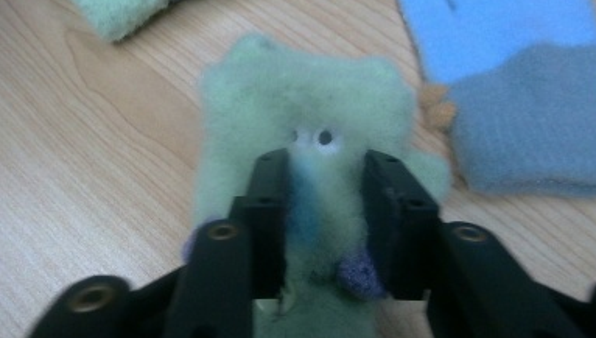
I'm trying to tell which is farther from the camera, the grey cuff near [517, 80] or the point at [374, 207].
the grey cuff near [517, 80]
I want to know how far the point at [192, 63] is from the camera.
approximately 139 millimeters
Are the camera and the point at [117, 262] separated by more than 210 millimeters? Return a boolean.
false
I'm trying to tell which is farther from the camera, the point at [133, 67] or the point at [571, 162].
the point at [133, 67]
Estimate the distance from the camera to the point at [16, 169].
approximately 119 millimeters
